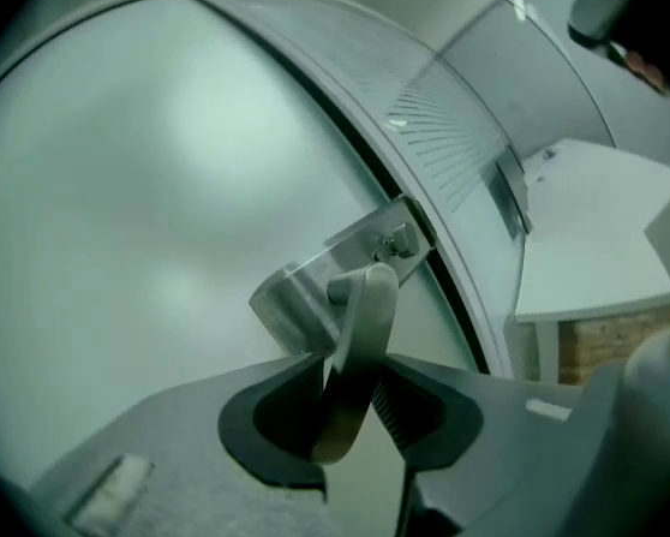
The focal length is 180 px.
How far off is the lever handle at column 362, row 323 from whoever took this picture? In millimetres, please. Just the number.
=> 92
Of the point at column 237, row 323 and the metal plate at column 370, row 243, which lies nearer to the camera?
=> point at column 237, row 323
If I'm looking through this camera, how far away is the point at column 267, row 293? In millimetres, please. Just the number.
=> 128
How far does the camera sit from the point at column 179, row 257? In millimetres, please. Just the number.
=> 101
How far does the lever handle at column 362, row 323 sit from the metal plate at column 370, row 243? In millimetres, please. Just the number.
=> 73
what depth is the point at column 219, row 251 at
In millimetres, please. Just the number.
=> 113
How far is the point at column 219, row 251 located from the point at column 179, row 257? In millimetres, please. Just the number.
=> 28
